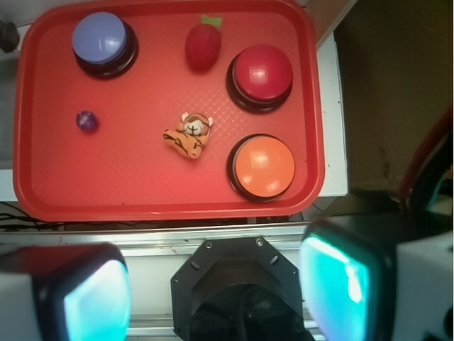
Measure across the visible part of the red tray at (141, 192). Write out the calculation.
True size ≈ 40.4 cm
Opposite edges: (15, 110), (320, 110)
Apparent size = 320 − 15 = 305 px
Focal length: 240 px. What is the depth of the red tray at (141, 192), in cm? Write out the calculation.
Distance from the camera = focal length × true size ÷ apparent size = 240 × 40.4 ÷ 305 = 31.8 cm
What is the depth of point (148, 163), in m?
0.301
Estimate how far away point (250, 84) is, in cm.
28.2
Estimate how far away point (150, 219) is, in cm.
29.0
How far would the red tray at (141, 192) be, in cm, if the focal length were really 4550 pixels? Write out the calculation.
Distance from the camera = focal length × true size ÷ apparent size = 4550 × 40.4 ÷ 305 = 602.7 cm
